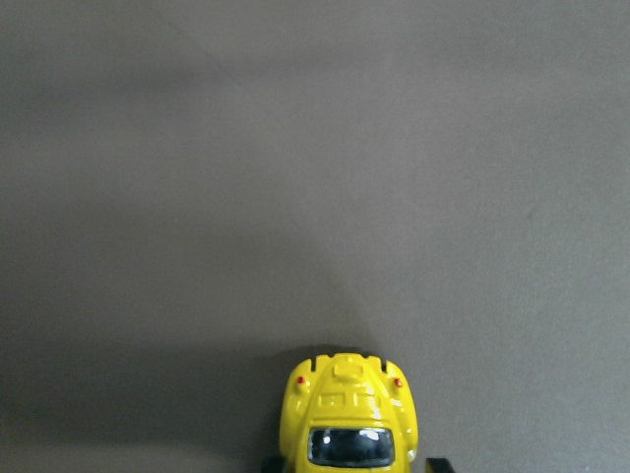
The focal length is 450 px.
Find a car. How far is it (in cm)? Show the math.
Pixel: (348, 419)
Endpoints: (282, 412), (414, 412)
Span in pixels = 414 − 282 = 132 px
True span ≈ 4.2 cm
Depth = focal length × true span ÷ span in pixels = 450 × 4.2 ÷ 132 = 14.3 cm
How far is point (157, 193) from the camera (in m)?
0.169
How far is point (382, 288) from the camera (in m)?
0.168
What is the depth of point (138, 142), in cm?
16.8
